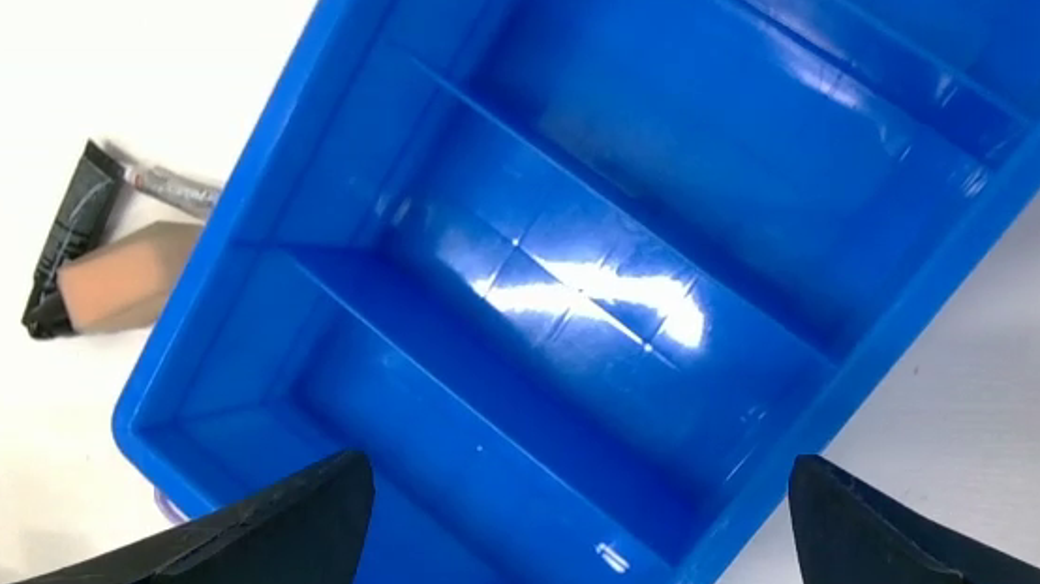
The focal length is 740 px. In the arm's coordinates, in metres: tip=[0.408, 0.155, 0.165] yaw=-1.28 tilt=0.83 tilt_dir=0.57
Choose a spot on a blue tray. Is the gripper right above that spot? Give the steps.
Blue tray: at (661, 314)
Where the gripper would land: (700, 394)
Error right in the picture ≈ -0.015 m
Error up in the picture ≈ 0.031 m
Picture right, in the arm's axes = (cos(yaw), sin(yaw)) = (cos(-1.28), sin(-1.28)) = (0.287, -0.958)
Picture up, in the arm's axes = (-sin(yaw), cos(yaw)) = (0.958, 0.287)
Move = error right × picture right + error up × picture up = -0.015 × (0.287, -0.958) + 0.031 × (0.958, 0.287) = (0.025, 0.023) m
Target = tip + move = (0.408, 0.155) + (0.025, 0.023) = (0.433, 0.178) m
Distance to move = √(0.025² + 0.023²) = 0.034 m
Lined up (within 0.02 m)? 0.034 ≥ 0.02, so no
